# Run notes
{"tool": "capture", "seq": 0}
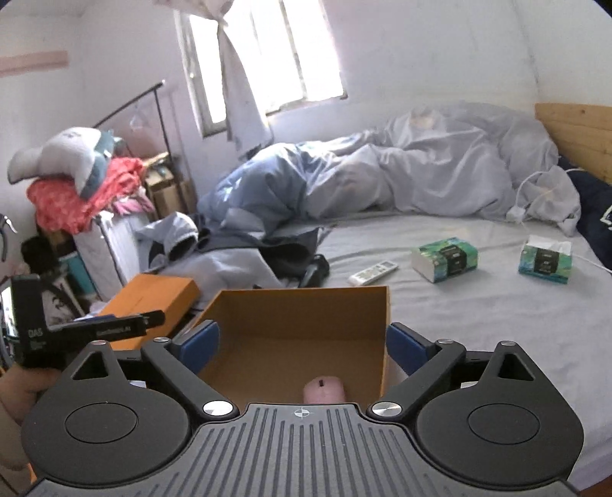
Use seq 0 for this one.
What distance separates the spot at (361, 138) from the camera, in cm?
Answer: 117.8 cm
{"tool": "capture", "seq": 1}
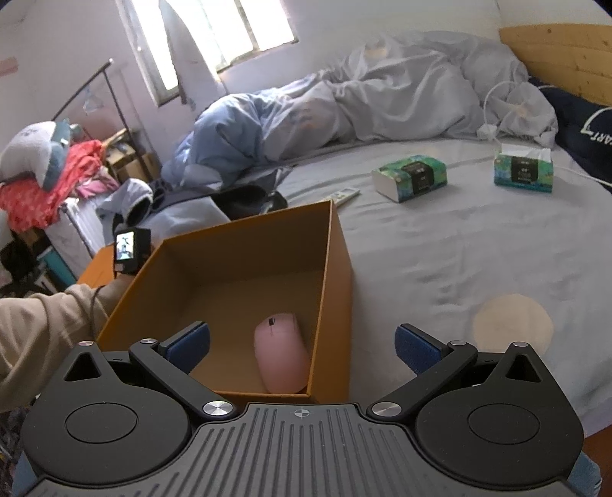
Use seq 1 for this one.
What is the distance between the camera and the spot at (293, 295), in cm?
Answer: 37.8 cm
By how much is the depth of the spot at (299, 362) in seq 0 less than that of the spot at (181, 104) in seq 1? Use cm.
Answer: 87.3 cm
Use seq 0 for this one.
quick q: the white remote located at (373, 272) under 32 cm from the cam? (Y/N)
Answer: N
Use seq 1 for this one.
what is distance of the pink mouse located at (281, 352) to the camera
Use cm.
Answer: 28.1 cm
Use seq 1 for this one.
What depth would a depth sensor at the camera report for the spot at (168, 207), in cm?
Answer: 62.6 cm
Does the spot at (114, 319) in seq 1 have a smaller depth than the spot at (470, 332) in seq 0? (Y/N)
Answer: Y
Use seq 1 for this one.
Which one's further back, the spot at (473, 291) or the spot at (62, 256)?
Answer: the spot at (62, 256)
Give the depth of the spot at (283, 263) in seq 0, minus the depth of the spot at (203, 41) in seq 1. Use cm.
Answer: -40.1 cm
